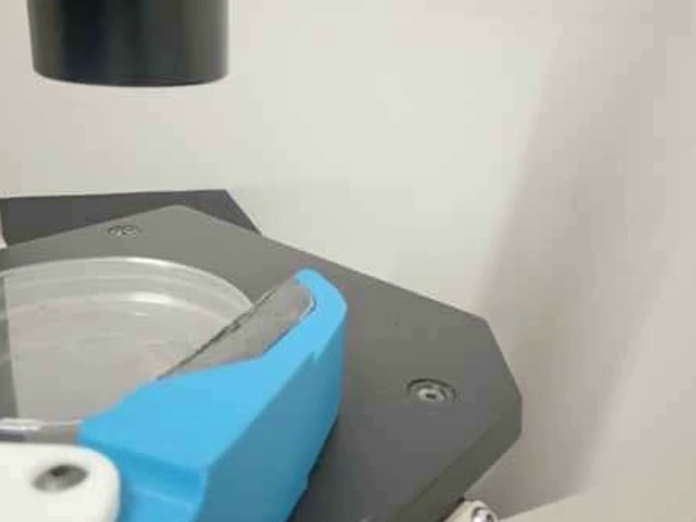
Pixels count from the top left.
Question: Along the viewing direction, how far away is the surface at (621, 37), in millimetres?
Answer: 437 mm

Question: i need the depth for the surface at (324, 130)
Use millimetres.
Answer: 569 mm

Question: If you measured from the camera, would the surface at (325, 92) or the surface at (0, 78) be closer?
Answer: The surface at (325, 92)

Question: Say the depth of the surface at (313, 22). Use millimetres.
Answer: 543 mm

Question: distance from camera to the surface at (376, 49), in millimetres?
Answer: 530 mm

